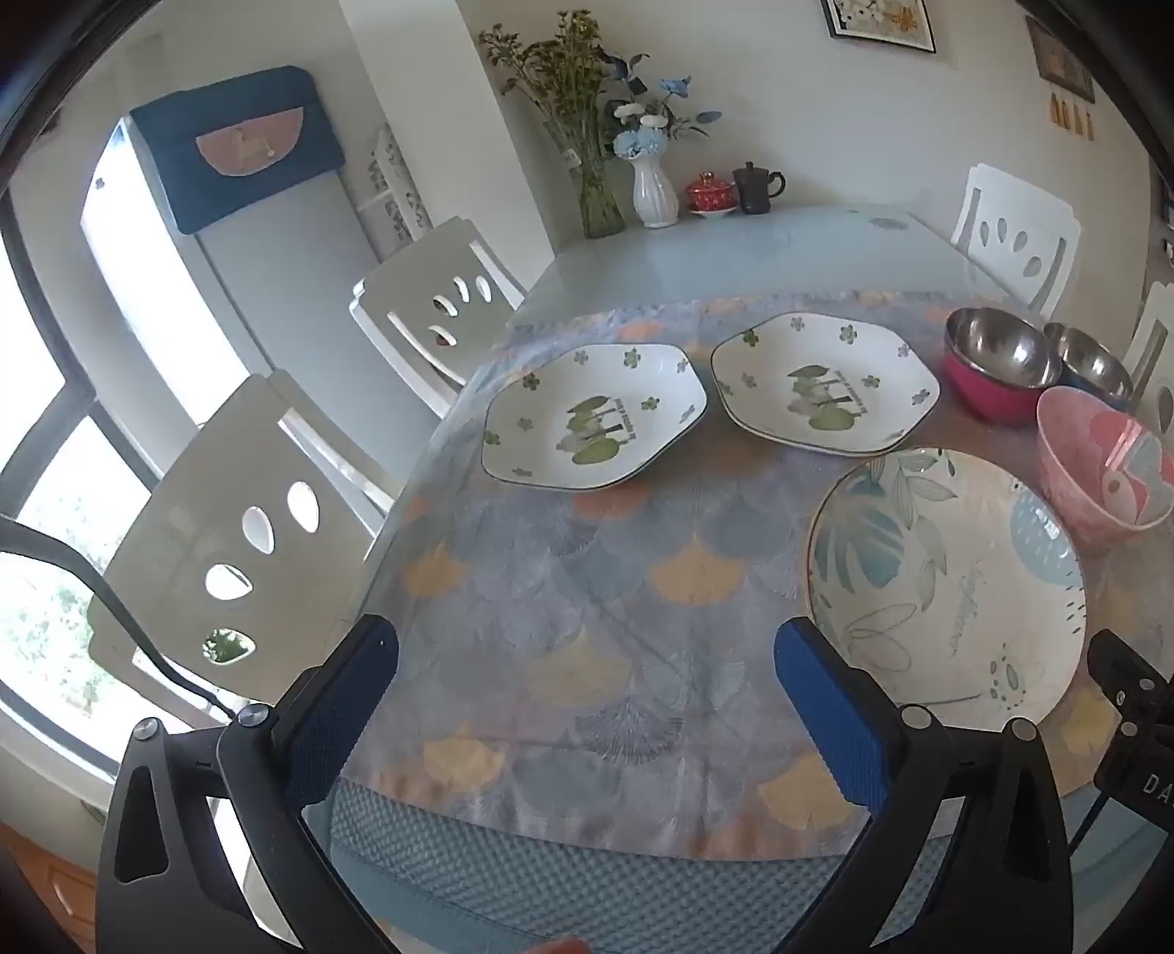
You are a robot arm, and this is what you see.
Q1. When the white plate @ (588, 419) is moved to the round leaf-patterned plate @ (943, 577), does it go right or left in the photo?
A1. right

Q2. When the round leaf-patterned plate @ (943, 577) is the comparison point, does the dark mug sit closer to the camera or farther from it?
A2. farther

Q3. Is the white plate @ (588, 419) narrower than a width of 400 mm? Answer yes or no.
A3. yes

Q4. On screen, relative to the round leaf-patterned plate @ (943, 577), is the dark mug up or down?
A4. up

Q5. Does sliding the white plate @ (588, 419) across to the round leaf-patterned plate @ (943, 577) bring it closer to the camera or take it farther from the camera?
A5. closer

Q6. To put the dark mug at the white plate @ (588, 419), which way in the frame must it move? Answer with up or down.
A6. down

